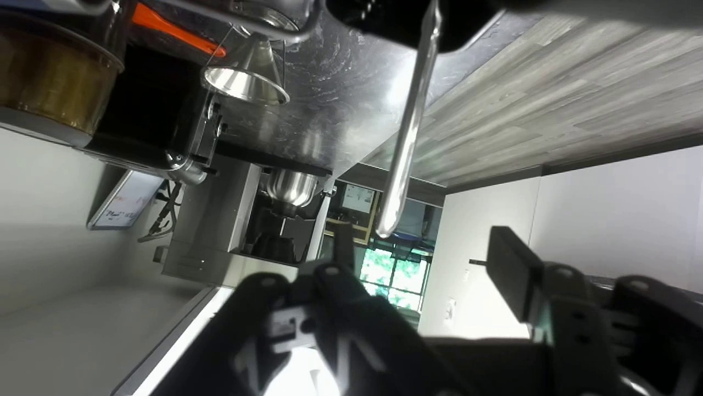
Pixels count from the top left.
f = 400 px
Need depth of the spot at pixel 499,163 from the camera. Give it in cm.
376.6 centimetres.

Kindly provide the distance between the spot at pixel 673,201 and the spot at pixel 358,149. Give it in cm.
222.4 centimetres.

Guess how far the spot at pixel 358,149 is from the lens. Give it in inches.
38.9 inches.

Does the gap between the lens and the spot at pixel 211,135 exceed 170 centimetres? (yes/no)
No.

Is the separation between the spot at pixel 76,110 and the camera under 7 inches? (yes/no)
No.

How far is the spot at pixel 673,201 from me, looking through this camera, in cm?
228.2 centimetres.

